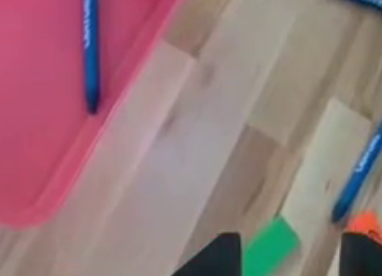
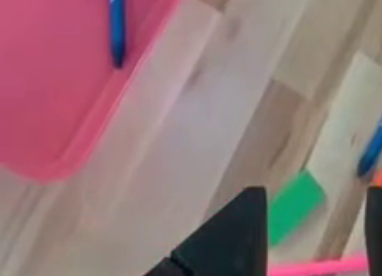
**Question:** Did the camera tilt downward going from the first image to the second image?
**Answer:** yes

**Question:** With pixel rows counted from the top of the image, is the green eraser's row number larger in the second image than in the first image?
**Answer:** no

